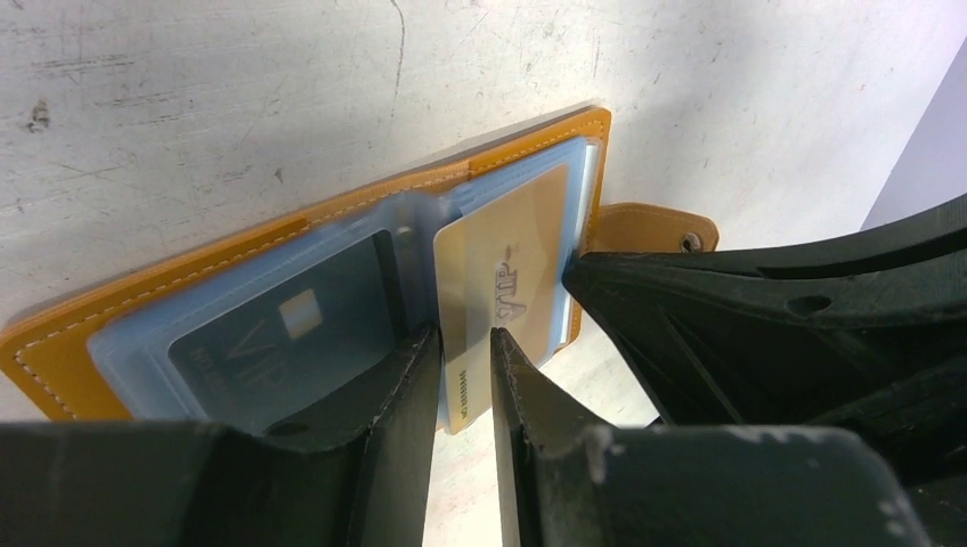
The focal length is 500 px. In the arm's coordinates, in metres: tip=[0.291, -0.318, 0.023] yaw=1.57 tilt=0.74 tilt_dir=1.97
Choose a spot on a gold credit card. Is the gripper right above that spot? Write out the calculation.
Gold credit card: pixel (498, 247)
Going straight down, the gripper lands at: (459, 331)
Offset right in the picture ≈ 0.017 m
Offset up in the picture ≈ 0.023 m
Picture right, in the arm's axes = (cos(yaw), sin(yaw)) = (cos(1.57), sin(1.57)) = (0.001, 1.000)
Picture up, in the arm's axes = (-sin(yaw), cos(yaw)) = (-1.000, 0.001)
Move = offset right × picture right + offset up × picture up = 0.017 × (0.001, 1.000) + 0.023 × (-1.000, 0.001) = (-0.023, 0.017) m
Goal = tip + move = (0.291, -0.318) + (-0.023, 0.017) = (0.268, -0.301) m
Length of the move = √((-0.023)² + 0.017²) = 0.029 m
Lined up (within 0.02 m)? 0.029 ≥ 0.02, so no
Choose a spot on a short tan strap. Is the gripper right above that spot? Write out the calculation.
Short tan strap: pixel (639, 227)
Going straight down, the gripper lands at: (459, 331)
Offset right in the picture ≈ 0.071 m
Offset up in the picture ≈ 0.016 m
Picture right, in the arm's axes = (cos(yaw), sin(yaw)) = (cos(1.57), sin(1.57)) = (0.001, 1.000)
Picture up, in the arm's axes = (-sin(yaw), cos(yaw)) = (-1.000, 0.001)
Move = offset right × picture right + offset up × picture up = 0.071 × (0.001, 1.000) + 0.016 × (-1.000, 0.001) = (-0.016, 0.071) m
Goal = tip + move = (0.291, -0.318) + (-0.016, 0.071) = (0.275, -0.247) m
Length of the move = √((-0.016)² + 0.071²) = 0.073 m
Lined up (within 0.02 m)? 0.073 ≥ 0.02, so no
